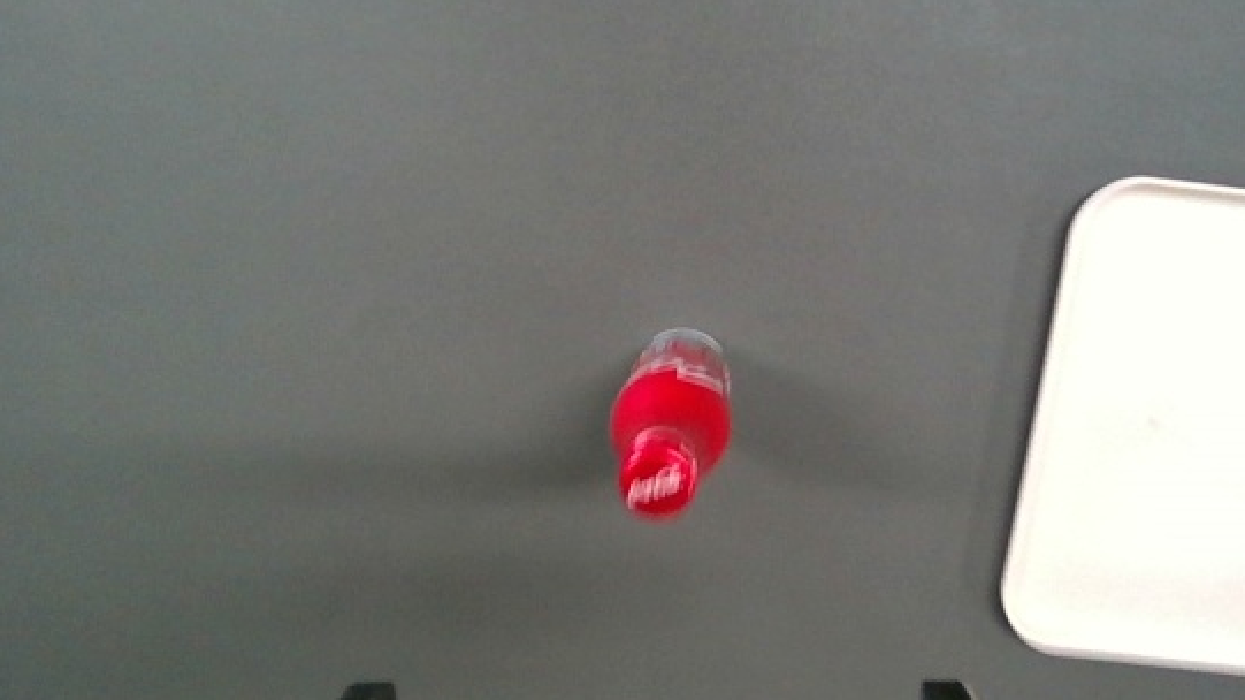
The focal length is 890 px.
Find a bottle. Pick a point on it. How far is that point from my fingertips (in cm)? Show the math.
Where the fingertips would meet: at (649, 697), depth ≈ 15.5 cm
Bottle: at (673, 408), depth ≈ 32.1 cm
Ahead = object depth - fingertip depth = 32.1 - 15.5 = 16.6 cm
Right of the fingertips ≈ -0.2 cm
Down from the fingertips ≈ -4.8 cm
Distance = sqrt(ahead^2 + right^2 + down^2) = sqrt(16.6^2 + (-0.2)^2 + (-4.8)^2) = 17.3 cm
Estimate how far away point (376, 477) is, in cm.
48.2
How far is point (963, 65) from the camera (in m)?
0.43
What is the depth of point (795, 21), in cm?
43.1
